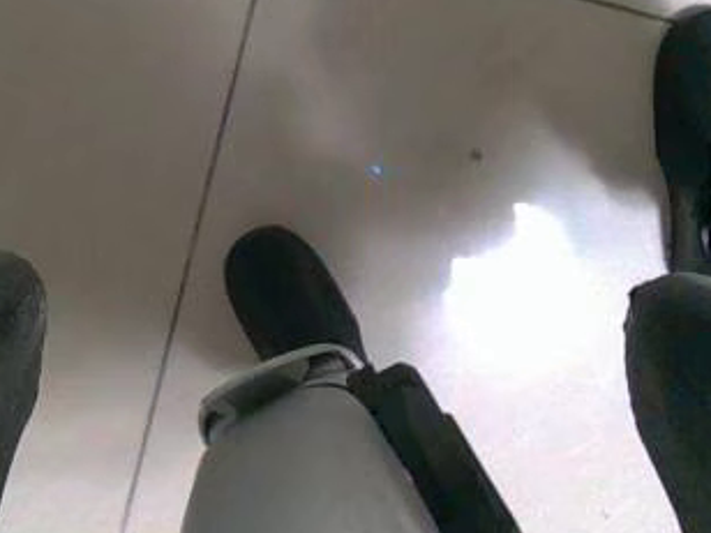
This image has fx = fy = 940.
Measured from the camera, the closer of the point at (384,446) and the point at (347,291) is the point at (384,446).
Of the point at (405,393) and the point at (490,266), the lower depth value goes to the point at (405,393).
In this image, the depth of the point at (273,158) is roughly 614mm.
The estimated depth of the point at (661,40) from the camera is 624mm.
